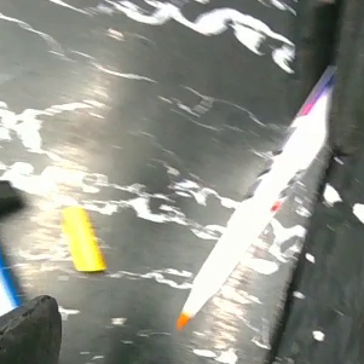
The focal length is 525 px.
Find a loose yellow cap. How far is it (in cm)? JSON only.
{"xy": [85, 241], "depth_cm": 31.9}
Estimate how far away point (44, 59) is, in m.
0.334
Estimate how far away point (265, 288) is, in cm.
34.5
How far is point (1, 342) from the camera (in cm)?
10.7
